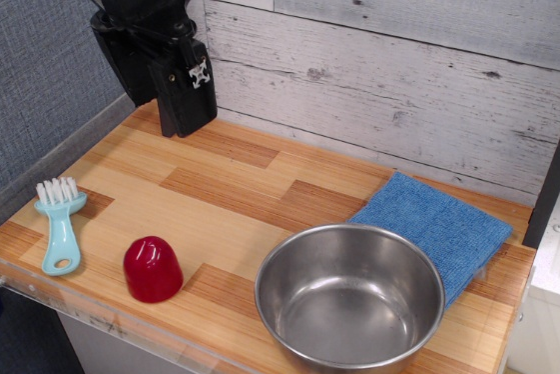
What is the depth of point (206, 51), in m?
0.315
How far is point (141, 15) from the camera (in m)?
0.310
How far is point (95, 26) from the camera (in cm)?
35.1
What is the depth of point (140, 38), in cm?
33.7
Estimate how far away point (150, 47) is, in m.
0.327
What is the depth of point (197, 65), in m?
0.305
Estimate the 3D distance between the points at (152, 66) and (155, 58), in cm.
1.8
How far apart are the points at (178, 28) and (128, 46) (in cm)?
6.6
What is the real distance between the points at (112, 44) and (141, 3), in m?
0.049
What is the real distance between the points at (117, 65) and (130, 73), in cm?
1.0
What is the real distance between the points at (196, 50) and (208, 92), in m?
0.031
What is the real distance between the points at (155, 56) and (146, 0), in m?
0.029
